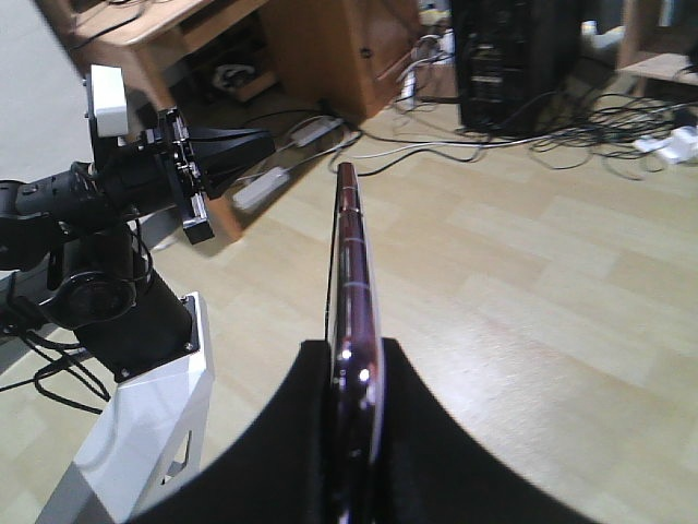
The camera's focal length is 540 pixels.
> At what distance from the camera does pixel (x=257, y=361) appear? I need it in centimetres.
147.4
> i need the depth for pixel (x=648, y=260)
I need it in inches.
55.2
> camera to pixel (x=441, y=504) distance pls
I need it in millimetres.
61
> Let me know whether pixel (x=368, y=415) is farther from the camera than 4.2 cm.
yes
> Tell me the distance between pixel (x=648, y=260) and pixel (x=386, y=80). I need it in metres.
1.182
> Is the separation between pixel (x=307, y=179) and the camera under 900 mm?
no
